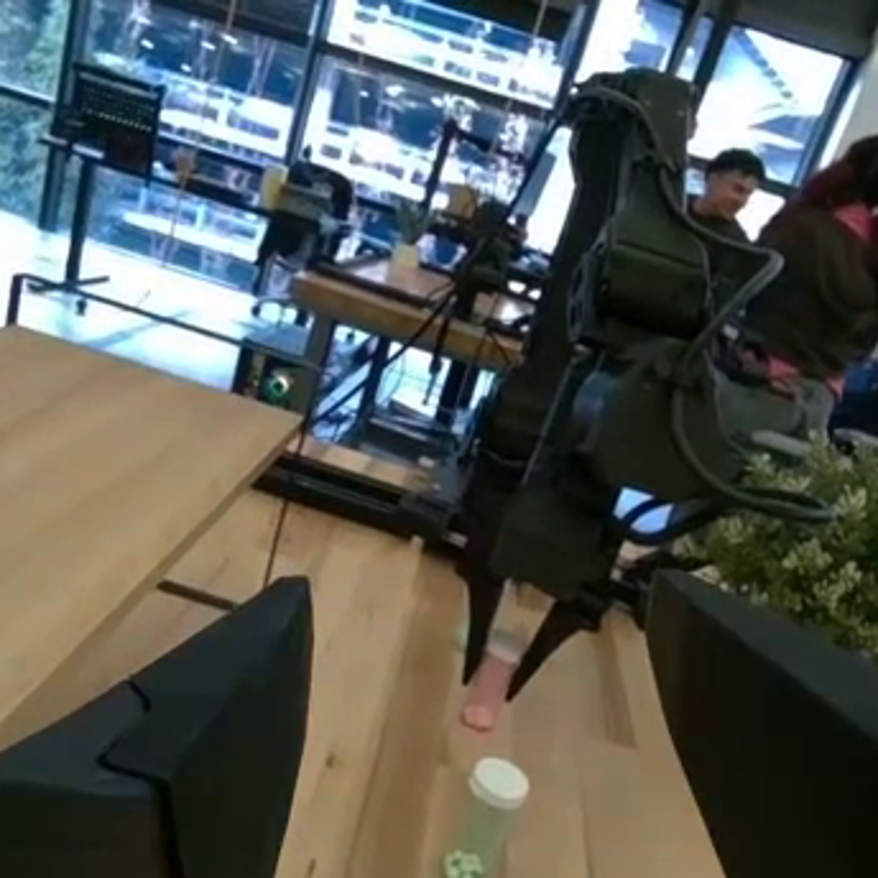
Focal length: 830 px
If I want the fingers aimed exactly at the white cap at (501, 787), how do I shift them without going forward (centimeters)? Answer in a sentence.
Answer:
Move 3.4 centimetres to the right and 21.4 centimetres down to align with the white cap at (501, 787).
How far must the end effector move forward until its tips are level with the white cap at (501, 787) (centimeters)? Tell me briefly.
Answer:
Roughly 21.2 centimetres ahead of the tips.
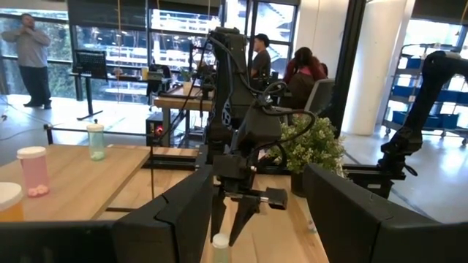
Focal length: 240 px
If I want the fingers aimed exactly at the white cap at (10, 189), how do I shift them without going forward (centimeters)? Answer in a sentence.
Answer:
Move 20.5 centimetres to the left and 5.9 centimetres down to align with the white cap at (10, 189).
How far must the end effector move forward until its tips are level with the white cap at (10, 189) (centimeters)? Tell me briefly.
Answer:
Roughly 7.6 centimetres ahead of the tips.
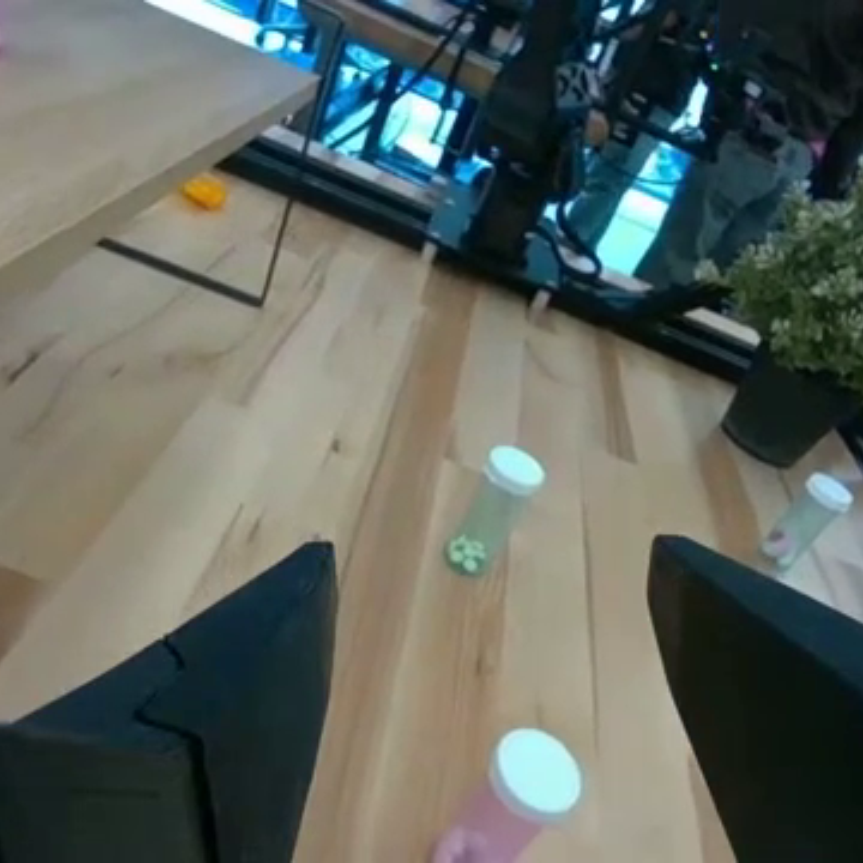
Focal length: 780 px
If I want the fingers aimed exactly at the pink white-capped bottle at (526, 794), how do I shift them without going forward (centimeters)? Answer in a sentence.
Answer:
Move 1.9 centimetres to the right and 11.3 centimetres down to align with the pink white-capped bottle at (526, 794).
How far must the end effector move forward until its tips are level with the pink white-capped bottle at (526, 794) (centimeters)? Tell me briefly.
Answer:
Roughly 7.4 centimetres ahead of the tips.
